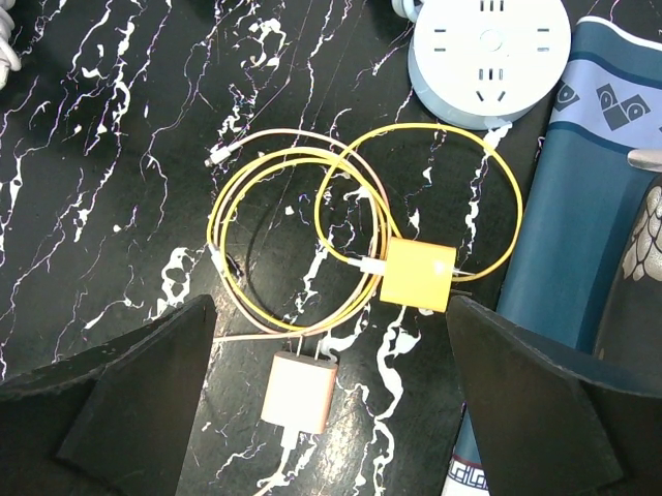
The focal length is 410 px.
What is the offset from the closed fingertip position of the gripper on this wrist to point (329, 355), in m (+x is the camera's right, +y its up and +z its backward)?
(-0.002, -0.053, -0.134)

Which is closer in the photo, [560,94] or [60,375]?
[60,375]

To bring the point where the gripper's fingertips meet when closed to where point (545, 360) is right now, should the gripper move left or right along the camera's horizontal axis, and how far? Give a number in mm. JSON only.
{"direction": "right", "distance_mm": 47}

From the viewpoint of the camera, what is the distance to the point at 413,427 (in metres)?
0.27

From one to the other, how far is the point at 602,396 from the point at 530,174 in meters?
0.25

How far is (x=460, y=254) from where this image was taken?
0.28 metres

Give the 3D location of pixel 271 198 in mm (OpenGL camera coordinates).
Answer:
(-47, 40, -299)

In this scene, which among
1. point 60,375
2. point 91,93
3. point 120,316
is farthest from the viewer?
point 91,93

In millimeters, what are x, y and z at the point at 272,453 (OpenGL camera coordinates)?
(-44, -140, -281)

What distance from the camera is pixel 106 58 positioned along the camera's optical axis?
0.33m

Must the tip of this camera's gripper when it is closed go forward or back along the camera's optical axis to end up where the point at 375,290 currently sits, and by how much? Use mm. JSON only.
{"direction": "forward", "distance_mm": 135}

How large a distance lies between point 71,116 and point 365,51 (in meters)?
0.24

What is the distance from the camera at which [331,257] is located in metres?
0.29

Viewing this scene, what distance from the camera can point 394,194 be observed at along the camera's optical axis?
0.29m

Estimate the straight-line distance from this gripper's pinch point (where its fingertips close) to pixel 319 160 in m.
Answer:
0.15

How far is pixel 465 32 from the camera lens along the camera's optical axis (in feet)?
0.86

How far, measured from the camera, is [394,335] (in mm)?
280

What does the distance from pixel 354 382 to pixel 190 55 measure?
281 mm

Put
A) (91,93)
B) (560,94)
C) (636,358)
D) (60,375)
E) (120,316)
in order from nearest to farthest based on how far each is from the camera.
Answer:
(60,375) → (636,358) → (560,94) → (120,316) → (91,93)

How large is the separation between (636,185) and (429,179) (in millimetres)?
137

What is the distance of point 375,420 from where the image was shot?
275 millimetres

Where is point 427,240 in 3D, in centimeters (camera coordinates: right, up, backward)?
(6.5, 0.9, -28.4)

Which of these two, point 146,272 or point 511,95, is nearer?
point 511,95

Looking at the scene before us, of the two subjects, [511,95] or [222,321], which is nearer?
[511,95]

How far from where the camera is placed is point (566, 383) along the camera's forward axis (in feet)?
0.24

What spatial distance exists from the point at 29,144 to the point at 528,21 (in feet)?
1.26

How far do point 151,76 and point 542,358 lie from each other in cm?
34.4
